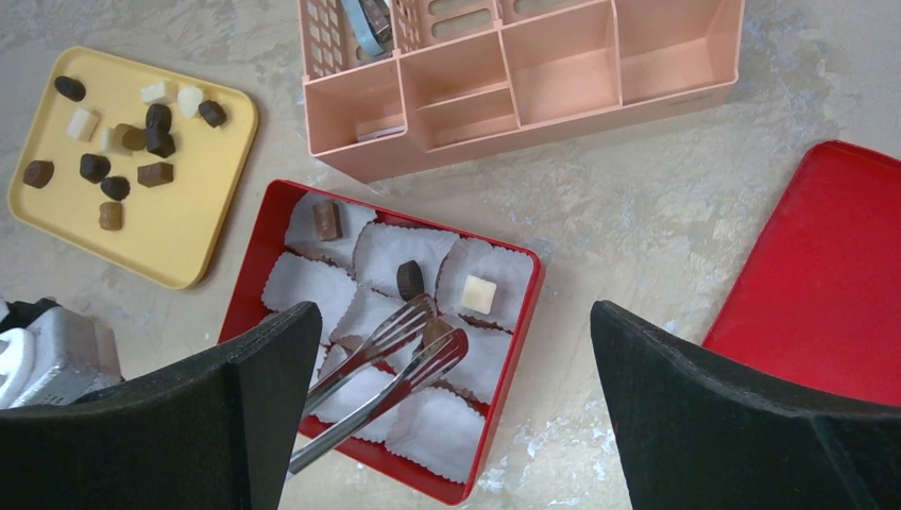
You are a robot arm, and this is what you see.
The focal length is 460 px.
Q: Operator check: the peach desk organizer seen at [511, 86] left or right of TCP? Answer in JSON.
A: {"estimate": "right"}
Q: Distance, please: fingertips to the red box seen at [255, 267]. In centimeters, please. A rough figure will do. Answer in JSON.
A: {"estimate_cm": 33}
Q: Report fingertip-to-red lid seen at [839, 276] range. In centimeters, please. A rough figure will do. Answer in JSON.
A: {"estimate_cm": 34}
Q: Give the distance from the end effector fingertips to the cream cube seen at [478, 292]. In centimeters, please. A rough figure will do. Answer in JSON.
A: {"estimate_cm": 24}
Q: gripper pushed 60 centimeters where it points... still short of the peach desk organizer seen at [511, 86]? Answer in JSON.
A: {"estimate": false}
